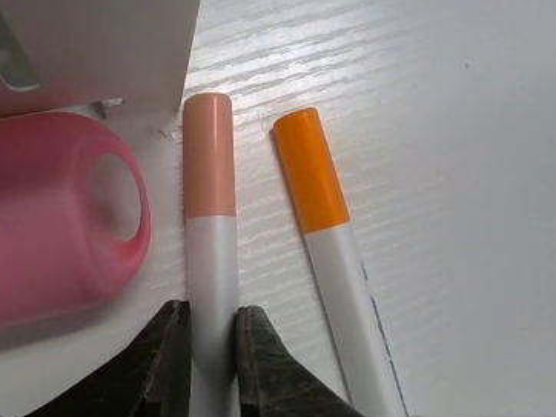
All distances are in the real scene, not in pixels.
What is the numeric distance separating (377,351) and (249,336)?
5.3 centimetres

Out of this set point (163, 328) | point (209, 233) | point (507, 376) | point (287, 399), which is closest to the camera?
point (287, 399)

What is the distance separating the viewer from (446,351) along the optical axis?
0.537ft

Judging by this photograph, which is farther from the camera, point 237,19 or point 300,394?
point 237,19

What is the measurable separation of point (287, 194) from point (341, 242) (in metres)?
0.02

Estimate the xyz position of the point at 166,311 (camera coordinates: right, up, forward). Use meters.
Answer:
(-0.025, -0.023, 0.134)

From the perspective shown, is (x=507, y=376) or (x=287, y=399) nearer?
(x=287, y=399)

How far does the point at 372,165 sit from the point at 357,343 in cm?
4.8

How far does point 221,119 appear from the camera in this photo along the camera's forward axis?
0.15 m

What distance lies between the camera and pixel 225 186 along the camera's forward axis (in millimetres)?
148

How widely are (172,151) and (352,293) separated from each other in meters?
0.06

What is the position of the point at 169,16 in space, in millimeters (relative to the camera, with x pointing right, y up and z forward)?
(-17, 30, 97)

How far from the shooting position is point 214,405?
0.466 ft

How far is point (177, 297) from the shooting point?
150 mm

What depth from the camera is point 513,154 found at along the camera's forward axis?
174mm

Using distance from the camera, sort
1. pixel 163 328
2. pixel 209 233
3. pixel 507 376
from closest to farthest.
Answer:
pixel 163 328 → pixel 209 233 → pixel 507 376

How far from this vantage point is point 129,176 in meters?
0.13

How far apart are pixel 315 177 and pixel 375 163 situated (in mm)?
20

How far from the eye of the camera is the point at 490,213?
17.0 cm

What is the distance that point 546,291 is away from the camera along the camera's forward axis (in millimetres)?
172

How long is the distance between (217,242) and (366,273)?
4.2 cm

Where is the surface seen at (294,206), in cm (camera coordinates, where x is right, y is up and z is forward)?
(0.4, 0.0, 15.9)

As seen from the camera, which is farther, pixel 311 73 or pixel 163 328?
pixel 311 73
